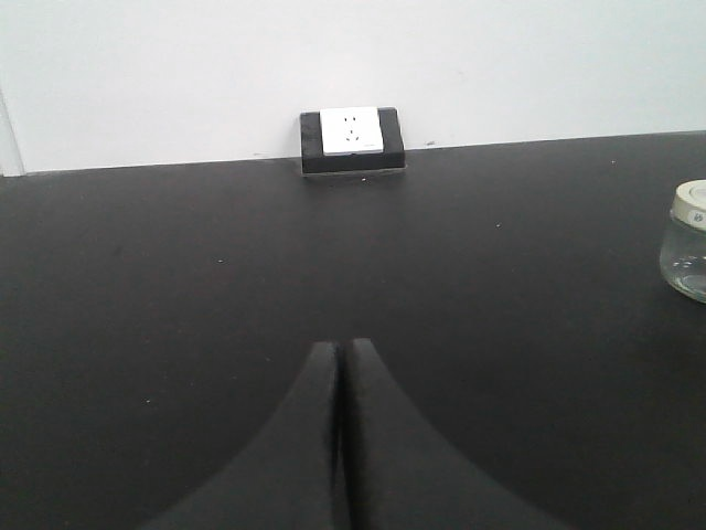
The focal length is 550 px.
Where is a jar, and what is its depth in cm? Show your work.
Pixel: (682, 256)
Edge pixels: (682, 184), (682, 292)
Span in the image = 292 − 184 = 108 px
True span ≈ 8.4 cm
Distance = focal length × true span / span in the image = 550 × 8.4 / 108 = 42.8 cm
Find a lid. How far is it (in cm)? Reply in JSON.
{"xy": [690, 198], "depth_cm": 41.4}
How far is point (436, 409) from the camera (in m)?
0.343
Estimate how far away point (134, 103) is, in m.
0.790
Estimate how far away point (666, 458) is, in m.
0.302
